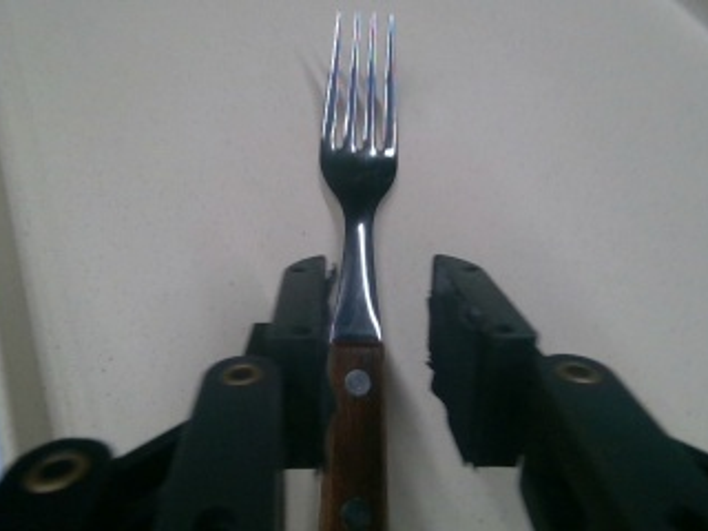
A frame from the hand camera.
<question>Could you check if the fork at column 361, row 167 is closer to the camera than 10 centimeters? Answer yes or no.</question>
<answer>no</answer>
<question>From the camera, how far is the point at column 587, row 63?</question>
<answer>17.6 centimeters</answer>
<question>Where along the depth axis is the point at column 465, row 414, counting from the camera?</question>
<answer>8.1 centimeters</answer>
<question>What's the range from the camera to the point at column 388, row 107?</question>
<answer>15.9 centimeters</answer>
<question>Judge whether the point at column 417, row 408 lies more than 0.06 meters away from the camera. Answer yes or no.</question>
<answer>yes</answer>
